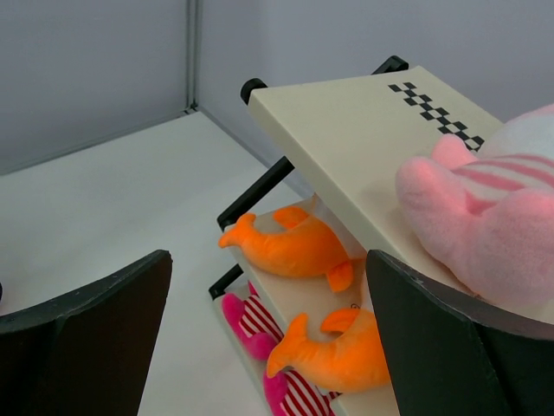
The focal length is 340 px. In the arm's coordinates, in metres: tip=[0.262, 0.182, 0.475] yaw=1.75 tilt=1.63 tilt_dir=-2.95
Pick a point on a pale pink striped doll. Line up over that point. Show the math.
Pale pink striped doll: at (478, 208)
Spot straight below the gripper: below the picture
Gap right in the picture: about 0.103 m
Gap up in the picture: about 0.030 m
Picture right, in the arm's axes = (cos(yaw), sin(yaw)) = (cos(1.75), sin(1.75)) = (-0.178, 0.984)
Picture up, in the arm's axes = (-sin(yaw), cos(yaw)) = (-0.984, -0.178)
Move = gap right * picture right + gap up * picture up = 0.103 * (-0.178, 0.984) + 0.030 * (-0.984, -0.178) = (-0.048, 0.096) m
Goal = tip + move = (0.262, 0.182) + (-0.048, 0.096) = (0.214, 0.278) m
Length of the move = sqrt((-0.048)^2 + 0.096^2) = 0.107 m
Lined up already (within 0.02 m)? 0.107 >= 0.02, so no
